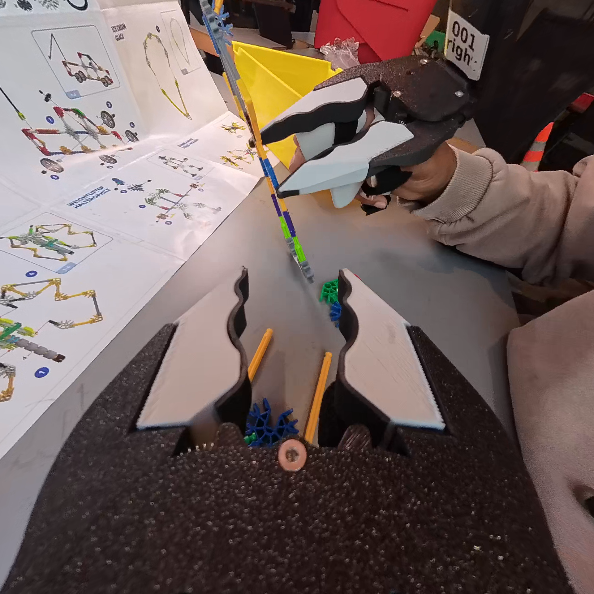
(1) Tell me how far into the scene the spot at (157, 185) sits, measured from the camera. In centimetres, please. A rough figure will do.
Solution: approx. 30 cm
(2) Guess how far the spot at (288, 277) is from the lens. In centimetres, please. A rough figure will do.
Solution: approx. 26 cm
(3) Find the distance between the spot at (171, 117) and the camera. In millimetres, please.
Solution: approx. 384 mm
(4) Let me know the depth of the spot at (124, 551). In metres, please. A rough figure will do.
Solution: approx. 0.04 m
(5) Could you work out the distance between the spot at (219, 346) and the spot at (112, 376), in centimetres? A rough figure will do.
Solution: approx. 13 cm
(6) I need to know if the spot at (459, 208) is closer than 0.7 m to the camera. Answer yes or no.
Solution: yes
